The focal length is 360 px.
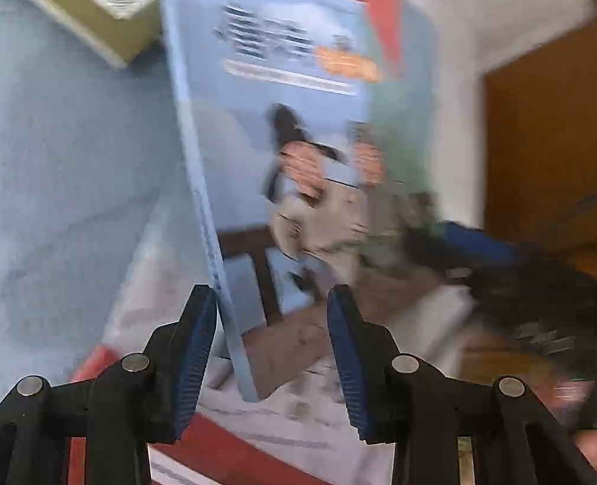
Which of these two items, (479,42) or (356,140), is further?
(479,42)

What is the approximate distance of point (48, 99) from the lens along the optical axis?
0.113 m

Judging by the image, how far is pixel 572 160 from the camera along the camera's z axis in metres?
0.298

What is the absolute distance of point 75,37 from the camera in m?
0.119

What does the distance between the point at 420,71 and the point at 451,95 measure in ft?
0.201

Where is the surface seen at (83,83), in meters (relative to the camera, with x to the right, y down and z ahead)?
(-0.090, -0.065, 0.122)

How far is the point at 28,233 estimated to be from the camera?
10.8cm

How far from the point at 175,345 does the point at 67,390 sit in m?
0.030

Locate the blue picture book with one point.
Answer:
(274, 115)

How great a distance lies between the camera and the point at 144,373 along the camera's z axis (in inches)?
2.88

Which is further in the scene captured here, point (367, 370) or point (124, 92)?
point (124, 92)

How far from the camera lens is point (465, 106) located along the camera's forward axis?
0.341 meters

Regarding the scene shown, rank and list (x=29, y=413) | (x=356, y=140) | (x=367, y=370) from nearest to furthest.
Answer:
1. (x=29, y=413)
2. (x=367, y=370)
3. (x=356, y=140)

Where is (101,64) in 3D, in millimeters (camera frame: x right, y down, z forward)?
(-85, -75, 126)

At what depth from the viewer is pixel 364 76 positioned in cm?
21.7

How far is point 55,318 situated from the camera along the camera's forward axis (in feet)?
0.366

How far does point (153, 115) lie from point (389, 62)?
0.618 feet

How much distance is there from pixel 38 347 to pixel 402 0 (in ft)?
1.277
